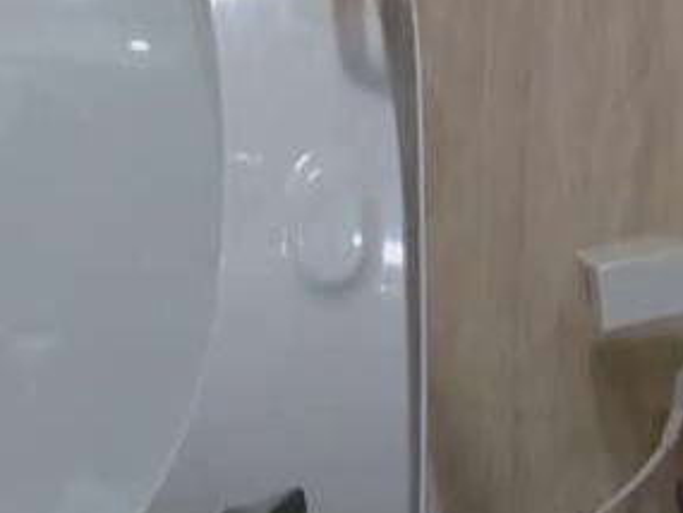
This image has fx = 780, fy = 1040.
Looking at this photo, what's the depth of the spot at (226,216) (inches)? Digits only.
12.9
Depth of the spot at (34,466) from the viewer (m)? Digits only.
0.392
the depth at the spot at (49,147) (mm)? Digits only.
405
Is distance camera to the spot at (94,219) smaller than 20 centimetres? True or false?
false
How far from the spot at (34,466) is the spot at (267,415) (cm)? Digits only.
14.6
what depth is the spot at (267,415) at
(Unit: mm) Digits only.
308
